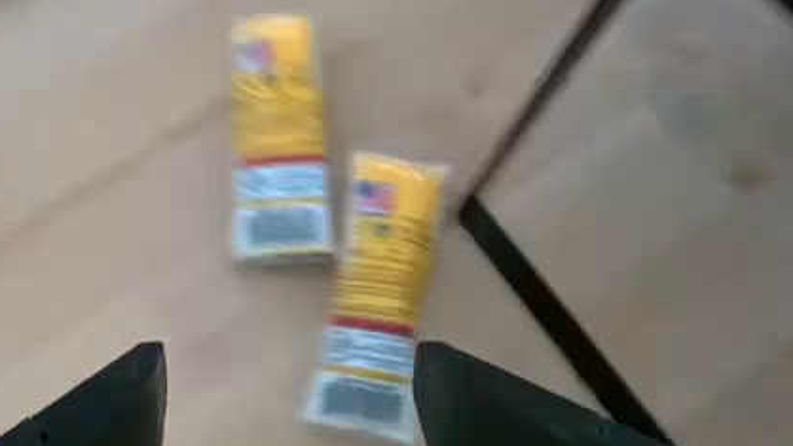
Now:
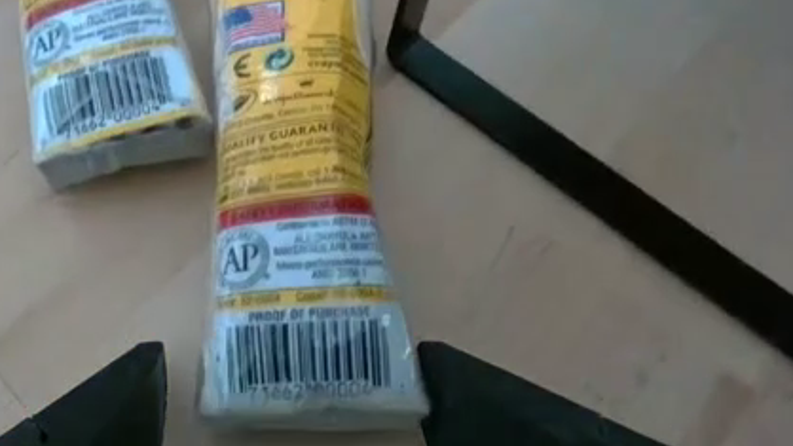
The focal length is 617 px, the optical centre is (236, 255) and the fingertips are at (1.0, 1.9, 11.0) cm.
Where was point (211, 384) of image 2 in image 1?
[311, 407]
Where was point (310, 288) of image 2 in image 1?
[370, 371]
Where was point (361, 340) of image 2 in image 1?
[389, 403]
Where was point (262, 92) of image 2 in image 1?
[369, 250]
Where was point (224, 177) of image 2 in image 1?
[338, 294]
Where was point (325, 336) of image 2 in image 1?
[372, 397]
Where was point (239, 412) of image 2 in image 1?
[322, 423]
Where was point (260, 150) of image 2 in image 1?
[361, 287]
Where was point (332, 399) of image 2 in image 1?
[371, 427]
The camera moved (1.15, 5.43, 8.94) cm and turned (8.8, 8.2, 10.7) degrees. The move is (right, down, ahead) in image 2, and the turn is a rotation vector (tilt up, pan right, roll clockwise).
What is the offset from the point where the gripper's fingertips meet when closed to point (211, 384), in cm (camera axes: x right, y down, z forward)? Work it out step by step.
Match in image 1: (311, 407)
Lens distortion: small
Without the rotation = (311, 407) rotated by (-8.8, -8.2, -10.7) degrees = (261, 500)
Parallax in y = 500 - 384 = 116 px
Pixels from centre = 500 - 255 = 245 px
Depth = (focal length * move down - pixels from centre * move ahead) / parallax = (617 * 5.43 - 245 * 8.94) / 116 = (3350.31 - 2190.3) / 116 = 1160.01 / 116 = 10.0 cm
Right of the camera = (x - centre x) * depth / focal length = (211 - 236) * 10.0 / 617 = -0.4 cm
Down from the camera = (y - centre y) * depth / focal length = (384 - 255) * 10.0 / 617 = 2.1 cm
From the fingertips = (right, down, depth) - fingertips = (-0.4, 2.1, 10.0) - (1.0, 1.9, 11.0) = (-1.4, 0.2, -1.0) cm
Is that point where the fingertips would close? yes
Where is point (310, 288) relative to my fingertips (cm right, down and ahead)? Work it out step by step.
Match in image 1: (370, 371)
Lens distortion: small
Without the rotation = (370, 371) rotated by (-8.8, -8.2, -10.7) degrees = (312, 449)
Parallax in y = 449 - 288 = 161 px
Pixels from centre = 449 - 255 = 194 px
Depth = (focal length * move down - pixels from centre * move ahead) / parallax = (617 * 5.43 - 194 * 8.94) / 161 = (3350.31 - 1734.36) / 161 = 1615.95 / 161 = 10.0 cm
Right of the camera = (x - centre x) * depth / focal length = (310 - 236) * 10.0 / 617 = 1.2 cm
Down from the camera = (y - centre y) * depth / focal length = (288 - 255) * 10.0 / 617 = 0.5 cm
From the fingertips = (right, down, depth) - fingertips = (1.2, 0.5, 10.0) - (1.0, 1.9, 11.0) = (0.2, -1.4, -1.0) cm
Is that point where the fingertips would close? maybe
